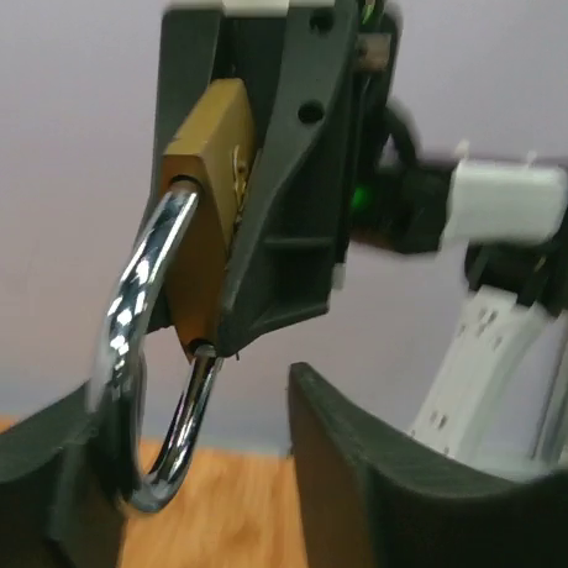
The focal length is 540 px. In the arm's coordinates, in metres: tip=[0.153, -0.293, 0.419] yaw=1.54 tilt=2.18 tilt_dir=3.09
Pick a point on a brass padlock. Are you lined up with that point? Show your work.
Brass padlock: pixel (209, 154)
Where the gripper would land if lowered vertically: (214, 368)
Error right in the image ≈ 0.000 m
Error up in the image ≈ -0.017 m, ignoring height (the point only appears above the landing spot because of the viewpoint)
Image right, in the arm's axes = (cos(yaw), sin(yaw)) = (cos(1.54), sin(1.54)) = (0.031, 1.000)
Image up, in the arm's axes = (-sin(yaw), cos(yaw)) = (-1.000, 0.031)
Move = error right × image right + error up × image up = 0.000 × (0.031, 1.000) + (-0.017) × (-1.000, 0.031) = (0.017, -0.001) m
Target = tip + move = (0.153, -0.293) + (0.017, -0.001) = (0.170, -0.294) m
Distance to move = √(0.017² + (-0.001)²) = 0.017 m
Lined up (within 0.02 m)? 0.017 < 0.02, so yes
